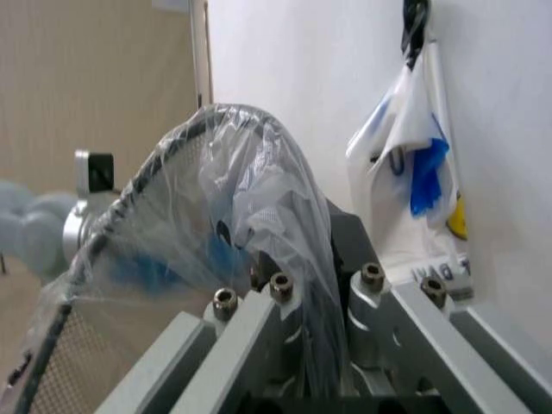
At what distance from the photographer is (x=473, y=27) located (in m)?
0.384

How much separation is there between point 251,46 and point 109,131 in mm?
1534

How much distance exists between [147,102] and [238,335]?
7.410 ft

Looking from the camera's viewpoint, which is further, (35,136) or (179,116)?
(179,116)

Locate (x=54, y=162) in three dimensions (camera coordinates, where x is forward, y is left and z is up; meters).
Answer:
(1.776, 1.402, 0.228)

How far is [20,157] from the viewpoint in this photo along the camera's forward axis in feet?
5.542

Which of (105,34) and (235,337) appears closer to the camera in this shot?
(235,337)

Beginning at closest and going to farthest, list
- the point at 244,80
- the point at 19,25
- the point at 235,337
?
1. the point at 235,337
2. the point at 244,80
3. the point at 19,25

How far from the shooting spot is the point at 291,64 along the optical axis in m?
0.689

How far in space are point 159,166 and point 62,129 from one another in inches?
81.76

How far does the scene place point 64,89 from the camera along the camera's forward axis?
1766 mm

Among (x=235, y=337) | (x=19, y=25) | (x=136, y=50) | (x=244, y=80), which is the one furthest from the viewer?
(x=136, y=50)

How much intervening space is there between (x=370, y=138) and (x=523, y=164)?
21.2 centimetres

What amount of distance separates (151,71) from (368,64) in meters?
1.948

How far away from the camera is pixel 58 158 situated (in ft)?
5.852

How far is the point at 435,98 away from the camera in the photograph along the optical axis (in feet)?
1.352

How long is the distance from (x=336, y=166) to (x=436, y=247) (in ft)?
0.815

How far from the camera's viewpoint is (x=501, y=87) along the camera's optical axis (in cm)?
36.5

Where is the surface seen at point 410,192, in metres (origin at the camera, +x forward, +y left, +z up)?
(0.426, -0.207, 0.020)

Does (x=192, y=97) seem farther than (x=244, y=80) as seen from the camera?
Yes

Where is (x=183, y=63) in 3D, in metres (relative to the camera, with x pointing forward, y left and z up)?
(2.186, 0.711, 0.859)

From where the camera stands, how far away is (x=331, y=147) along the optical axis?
0.614 m

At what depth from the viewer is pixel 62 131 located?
178.1cm
